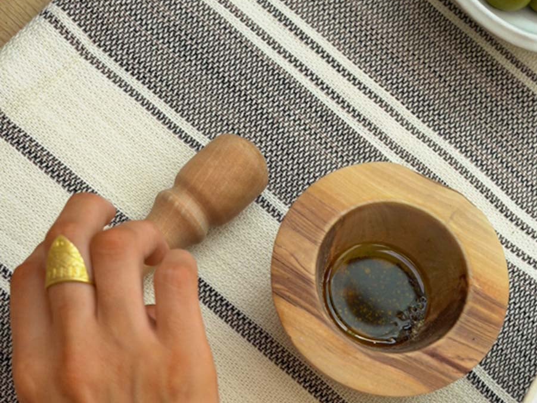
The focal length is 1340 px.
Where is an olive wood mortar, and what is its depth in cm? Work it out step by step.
Position in the image: (419, 237)
Edges: (292, 205), (490, 347)
Size in the image = sqrt((490 - 292)^2 + (347 - 205)^2) = 244 px
Real size ≈ 9.4 cm
Distance from the camera = focal length * real size / size in the image = 1340 * 9.4 / 244 = 51.6 cm
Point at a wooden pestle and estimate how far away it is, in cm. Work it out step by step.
Position in the image: (210, 190)
Edges: (146, 270), (256, 147)
Size in the image = sqrt((256 - 146)^2 + (270 - 147)^2) = 165 px
Real size ≈ 6.7 cm
Distance from the camera = focal length * real size / size in the image = 1340 * 6.7 / 165 = 54.4 cm
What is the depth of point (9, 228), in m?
0.559
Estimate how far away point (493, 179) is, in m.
0.590
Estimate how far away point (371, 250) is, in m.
0.556
